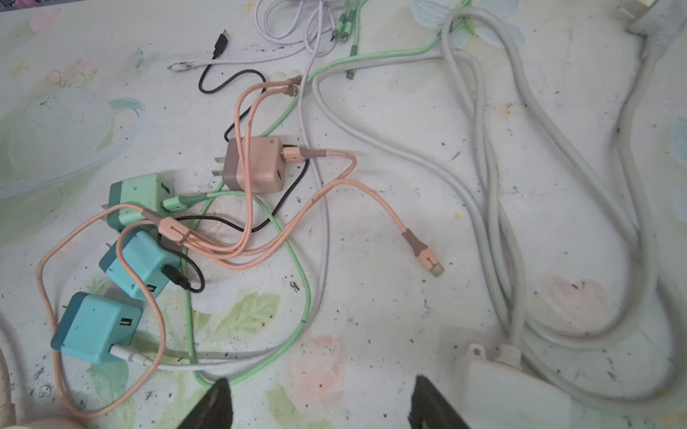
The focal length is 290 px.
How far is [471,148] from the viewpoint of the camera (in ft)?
0.823

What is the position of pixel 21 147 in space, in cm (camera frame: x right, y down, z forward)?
(-37.3, -7.3, 31.3)

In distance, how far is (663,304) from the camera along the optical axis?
194 millimetres

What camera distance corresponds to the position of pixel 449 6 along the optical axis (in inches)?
12.56

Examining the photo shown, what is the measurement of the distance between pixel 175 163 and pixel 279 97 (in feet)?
0.397

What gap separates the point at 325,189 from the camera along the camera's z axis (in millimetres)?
234

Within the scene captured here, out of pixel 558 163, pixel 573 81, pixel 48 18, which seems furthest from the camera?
pixel 48 18

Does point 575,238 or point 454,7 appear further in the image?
point 454,7

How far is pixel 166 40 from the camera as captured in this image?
35.5 cm

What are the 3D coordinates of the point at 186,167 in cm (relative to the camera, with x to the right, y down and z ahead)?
(-15.4, -4.2, 27.6)

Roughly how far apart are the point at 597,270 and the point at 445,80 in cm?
18.3

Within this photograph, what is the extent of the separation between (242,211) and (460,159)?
0.188 metres

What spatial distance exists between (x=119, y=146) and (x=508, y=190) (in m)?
0.372

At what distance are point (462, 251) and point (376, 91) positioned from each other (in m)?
0.161

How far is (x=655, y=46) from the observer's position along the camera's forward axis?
0.257 metres

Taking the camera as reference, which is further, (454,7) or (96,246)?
(454,7)

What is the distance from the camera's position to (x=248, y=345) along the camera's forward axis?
20.7 centimetres

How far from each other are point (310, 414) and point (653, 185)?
0.281m

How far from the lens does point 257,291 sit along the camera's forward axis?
22.2 cm

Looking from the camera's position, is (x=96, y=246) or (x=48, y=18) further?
(x=48, y=18)

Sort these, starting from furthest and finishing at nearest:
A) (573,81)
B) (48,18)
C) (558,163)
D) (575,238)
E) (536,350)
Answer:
(48,18) → (573,81) → (558,163) → (575,238) → (536,350)

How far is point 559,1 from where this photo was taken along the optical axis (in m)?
0.303

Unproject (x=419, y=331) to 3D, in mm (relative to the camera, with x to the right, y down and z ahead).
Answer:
(51, 75, 200)
